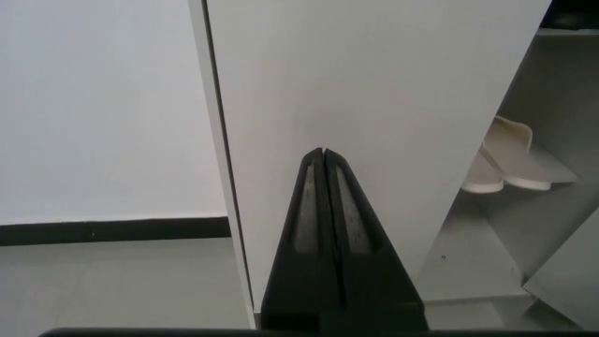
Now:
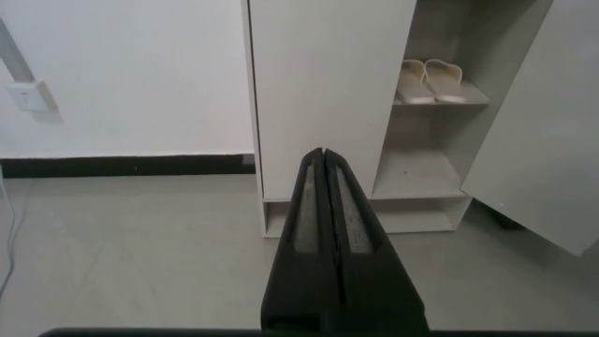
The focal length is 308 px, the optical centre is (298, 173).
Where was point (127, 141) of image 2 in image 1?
[78, 204]
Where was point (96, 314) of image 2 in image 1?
out of view
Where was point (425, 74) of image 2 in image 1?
hidden
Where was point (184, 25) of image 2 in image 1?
[137, 65]
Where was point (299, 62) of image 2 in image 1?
[297, 158]
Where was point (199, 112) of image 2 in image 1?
[168, 171]
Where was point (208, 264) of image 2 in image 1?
out of view
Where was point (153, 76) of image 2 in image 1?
[101, 129]
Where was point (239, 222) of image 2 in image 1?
[221, 316]
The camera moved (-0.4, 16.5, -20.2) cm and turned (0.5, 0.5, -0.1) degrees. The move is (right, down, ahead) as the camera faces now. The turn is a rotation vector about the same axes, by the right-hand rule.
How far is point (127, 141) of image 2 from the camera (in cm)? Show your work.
In image 1: (78, 204)
Lens distortion: small
With the camera's turn undone = (78, 204) rotated by (-0.5, -0.5, 0.1) degrees = (74, 207)
Disparity in y = 207 - 141 = 66 px
Pixels from centre = 207 - 173 = 34 px
Depth = (focal length * move down - pixels from centre * move ahead) / disparity = (308 * 16.5 - 34 * (-20.2)) / 66 = (5082 - (-686.8)) / 66 = 5768.8 / 66 = 87.4 cm
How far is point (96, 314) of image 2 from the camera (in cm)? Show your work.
In image 1: out of view, so can't triangulate
Depth: about 63.7 cm
